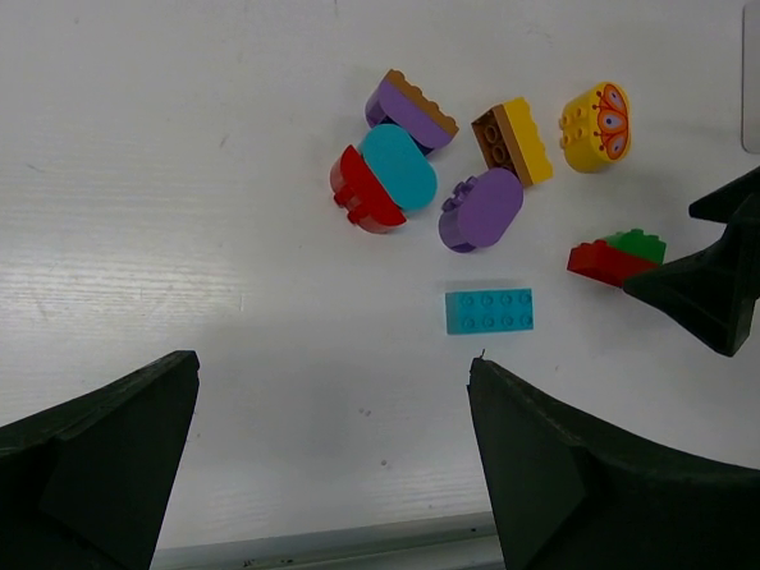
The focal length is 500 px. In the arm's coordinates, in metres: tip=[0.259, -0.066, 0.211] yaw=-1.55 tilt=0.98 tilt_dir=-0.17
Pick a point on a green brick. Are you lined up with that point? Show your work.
Green brick: at (645, 246)
Spot straight below the gripper: (260, 354)
Error right in the image ≈ 0.294 m
Error up in the image ≈ 0.087 m
Image right, in the arm's axes = (cos(yaw), sin(yaw)) = (cos(-1.55), sin(-1.55)) = (0.021, -1.000)
Image up, in the arm's axes = (-sin(yaw), cos(yaw)) = (1.000, 0.021)
Move = error right × image right + error up × image up = 0.294 × (0.021, -1.000) + 0.087 × (1.000, 0.021) = (0.093, -0.292) m
Goal = tip + move = (0.259, -0.066) + (0.093, -0.292) = (0.352, -0.358) m
Distance to move = √(0.093² + (-0.292)²) = 0.306 m
Lined up (within 0.02 m)? 0.306 ≥ 0.02, so no
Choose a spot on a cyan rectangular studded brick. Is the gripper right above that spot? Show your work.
Cyan rectangular studded brick: at (482, 312)
Spot straight below the gripper: (260, 354)
Error right in the image ≈ 0.158 m
Error up in the image ≈ 0.032 m
Image right, in the arm's axes = (cos(yaw), sin(yaw)) = (cos(-1.55), sin(-1.55)) = (0.021, -1.000)
Image up, in the arm's axes = (-sin(yaw), cos(yaw)) = (1.000, 0.021)
Move = error right × image right + error up × image up = 0.158 × (0.021, -1.000) + 0.032 × (1.000, 0.021) = (0.035, -0.157) m
Goal = tip + move = (0.259, -0.066) + (0.035, -0.157) = (0.294, -0.223) m
Distance to move = √(0.035² + (-0.157)²) = 0.161 m
Lined up (within 0.02 m)? 0.161 ≥ 0.02, so no
